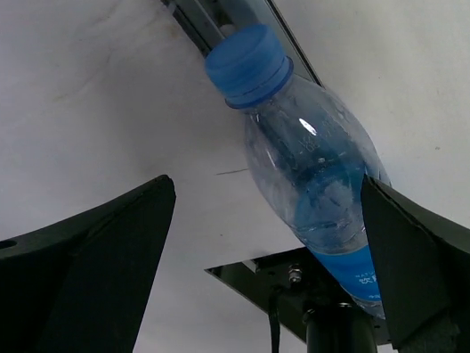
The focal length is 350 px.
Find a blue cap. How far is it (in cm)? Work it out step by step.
Location: (249, 67)
Endpoints: (217, 86), (281, 47)
Apparent size = sqrt((281 - 217)^2 + (86 - 47)^2) = 75 px
Physical size: about 3.0 cm
Distance = focal length * physical size / apparent size = 350 * 3.0 / 75 = 14.0 cm
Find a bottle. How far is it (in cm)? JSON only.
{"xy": [311, 152], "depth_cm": 15.3}
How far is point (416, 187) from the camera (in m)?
0.224
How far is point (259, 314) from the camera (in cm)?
36.2
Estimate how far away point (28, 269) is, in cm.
6.5
